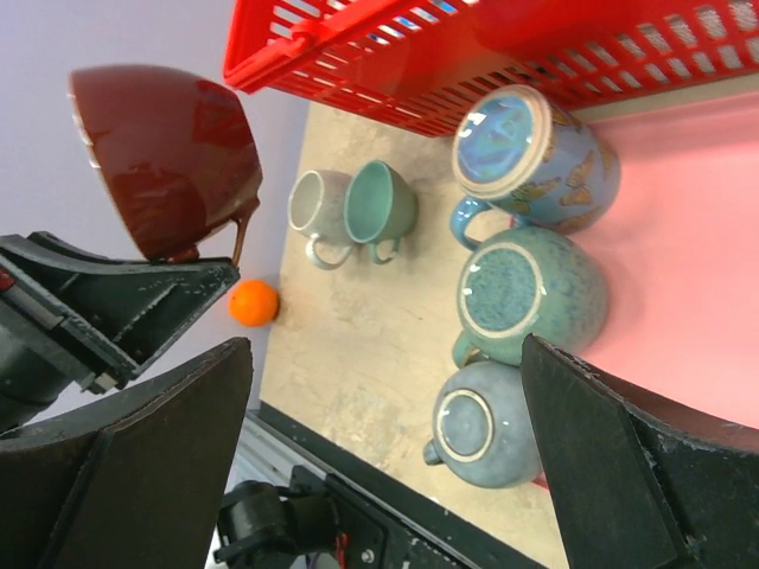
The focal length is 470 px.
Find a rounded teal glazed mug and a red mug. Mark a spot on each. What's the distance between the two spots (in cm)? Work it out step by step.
Rounded teal glazed mug: pixel (528, 281), depth ~ 32.5 cm
Red mug: pixel (167, 135), depth ~ 23.1 cm
Difference across the image ~ 21.9 cm
Depth difference = 32.5 - 23.1 = 9.4 cm
Straight-line distance = sqrt(difference across the image**2 + depth difference**2) = sqrt(21.9**2 + 9.4**2) = 23.8 cm
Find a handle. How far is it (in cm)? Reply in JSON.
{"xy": [317, 261], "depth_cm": 56.7}
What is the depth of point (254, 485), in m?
0.517
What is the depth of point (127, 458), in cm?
7.9
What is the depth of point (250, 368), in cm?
14.9
